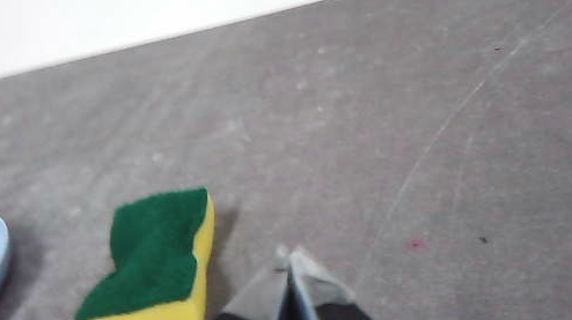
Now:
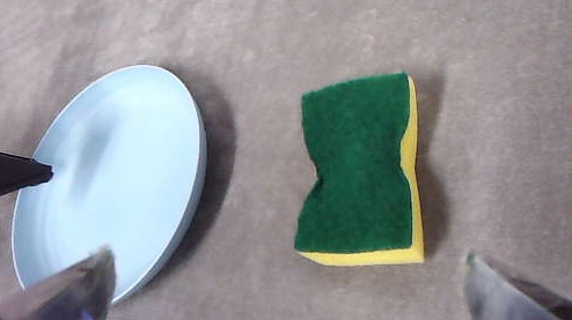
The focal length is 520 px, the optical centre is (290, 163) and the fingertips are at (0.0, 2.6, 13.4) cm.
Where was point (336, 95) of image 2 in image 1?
[145, 203]
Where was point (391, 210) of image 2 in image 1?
[177, 272]
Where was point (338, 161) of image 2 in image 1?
[136, 247]
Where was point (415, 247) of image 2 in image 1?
[193, 302]
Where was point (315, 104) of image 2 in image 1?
[126, 212]
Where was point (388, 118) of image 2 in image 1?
[186, 215]
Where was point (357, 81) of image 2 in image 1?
[165, 193]
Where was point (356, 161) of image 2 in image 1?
[152, 242]
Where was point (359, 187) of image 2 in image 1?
[151, 259]
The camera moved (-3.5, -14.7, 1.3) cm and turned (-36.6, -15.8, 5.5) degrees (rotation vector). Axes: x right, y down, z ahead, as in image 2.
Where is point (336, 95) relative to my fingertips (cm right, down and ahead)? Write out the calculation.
Same point in image 1: (145, 203)
Lens distortion: small
Corrected for the turn = (145, 203) rotated by (36.6, 15.8, -5.5) degrees = (273, -151)
Shift in y = -151 − 95 = -246 px
Pixels from centre = -151 − 163 = -314 px
Depth = (focal length × move down − pixels from centre × move ahead) / shift = (520 × (-14.7) − (-314) × 1.3) / (-246) = (-7644 − (-408.2)) / (-246) = -7235.8 / (-246) = 29.4 cm
Right of the camera = (x − centre x) × depth / focal length = (336 − 290) × 29.4 / 520 = 2.6 cm
Down from the camera = (y − centre y) × depth / focal length = (95 − 163) × 29.4 / 520 = -3.8 cm
From the fingertips = (right, down, depth) − fingertips = (2.6, -3.8, 29.4) − (0.0, 2.6, 13.4) = (2.6, -6.4, 16.0) cm
Would closing now pinch that exact spot? no
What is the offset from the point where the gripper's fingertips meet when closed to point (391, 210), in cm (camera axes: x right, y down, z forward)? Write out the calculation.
Same point in image 1: (177, 272)
Lens distortion: small
Corrected for the turn = (177, 272) rotated by (36.6, 15.8, -5.5) degrees = (318, -73)
Shift in y = -73 − 210 = -283 px
Pixels from centre = -73 − 163 = -236 px
Depth = (focal length × move down − pixels from centre × move ahead) / shift = (520 × (-14.7) − (-236) × 1.3) / (-283) = (-7644 − (-306.8)) / (-283) = -7337.2 / (-283) = 25.9 cm
Right of the camera = (x − centre x) × depth / focal length = (391 − 290) × 25.9 / 520 = 5.0 cm
Down from the camera = (y − centre y) × depth / focal length = (210 − 163) × 25.9 / 520 = 2.3 cm
From the fingertips = (right, down, depth) − fingertips = (5.0, 2.3, 25.9) − (0.0, 2.6, 13.4) = (5.0, -0.3, 12.5) cm
Would closing now pinch that exact spot? no
